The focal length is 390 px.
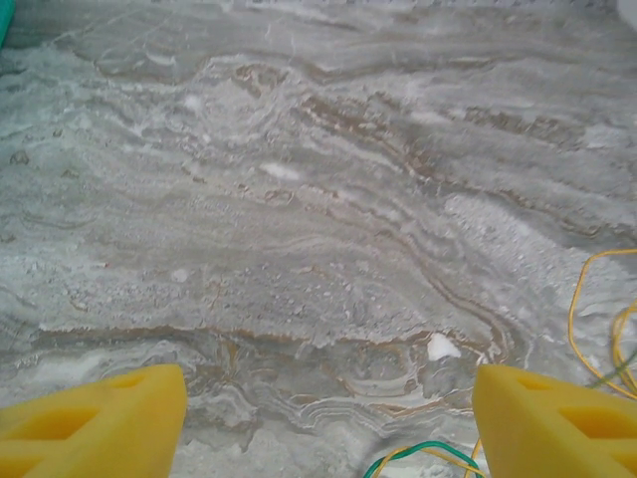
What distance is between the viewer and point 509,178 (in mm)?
337

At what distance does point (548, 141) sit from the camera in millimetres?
367

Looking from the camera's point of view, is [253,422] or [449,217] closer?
[253,422]

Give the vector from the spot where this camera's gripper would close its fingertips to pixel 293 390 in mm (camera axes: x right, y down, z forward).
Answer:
(-19, 54, 138)

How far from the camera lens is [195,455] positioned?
0.684 ft

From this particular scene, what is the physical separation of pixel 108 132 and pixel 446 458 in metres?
0.34

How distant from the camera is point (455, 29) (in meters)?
0.45

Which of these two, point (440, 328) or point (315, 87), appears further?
point (315, 87)

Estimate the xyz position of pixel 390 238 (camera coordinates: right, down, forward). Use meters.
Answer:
(0.050, -0.001, 0.293)

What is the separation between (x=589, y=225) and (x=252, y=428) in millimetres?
302

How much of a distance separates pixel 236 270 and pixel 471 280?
0.17 m

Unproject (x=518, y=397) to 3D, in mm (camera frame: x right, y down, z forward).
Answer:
(37, 30, 73)

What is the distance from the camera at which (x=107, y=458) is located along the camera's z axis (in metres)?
0.06

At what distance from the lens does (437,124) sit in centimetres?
36.4

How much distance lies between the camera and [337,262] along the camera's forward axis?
0.28m

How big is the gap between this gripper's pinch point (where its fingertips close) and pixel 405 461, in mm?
159

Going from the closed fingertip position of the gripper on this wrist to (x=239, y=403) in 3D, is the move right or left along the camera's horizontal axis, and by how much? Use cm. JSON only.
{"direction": "left", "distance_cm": 5.0}

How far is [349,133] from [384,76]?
95 millimetres

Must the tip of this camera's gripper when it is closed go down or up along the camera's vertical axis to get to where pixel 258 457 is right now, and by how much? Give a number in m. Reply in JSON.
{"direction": "down", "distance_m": 0.083}

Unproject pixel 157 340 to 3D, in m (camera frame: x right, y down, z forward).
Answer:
(-0.101, 0.062, 0.238)

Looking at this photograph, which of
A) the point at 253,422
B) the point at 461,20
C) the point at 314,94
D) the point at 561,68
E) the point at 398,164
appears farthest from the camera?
the point at 461,20

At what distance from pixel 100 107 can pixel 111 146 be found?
50mm

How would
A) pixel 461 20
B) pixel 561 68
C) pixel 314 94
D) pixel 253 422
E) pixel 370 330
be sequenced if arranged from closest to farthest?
1. pixel 253 422
2. pixel 370 330
3. pixel 314 94
4. pixel 561 68
5. pixel 461 20

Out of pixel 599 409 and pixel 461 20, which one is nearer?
pixel 599 409

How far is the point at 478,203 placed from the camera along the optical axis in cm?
31.9

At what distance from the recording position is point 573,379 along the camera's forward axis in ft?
0.82

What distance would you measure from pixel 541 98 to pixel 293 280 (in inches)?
13.03
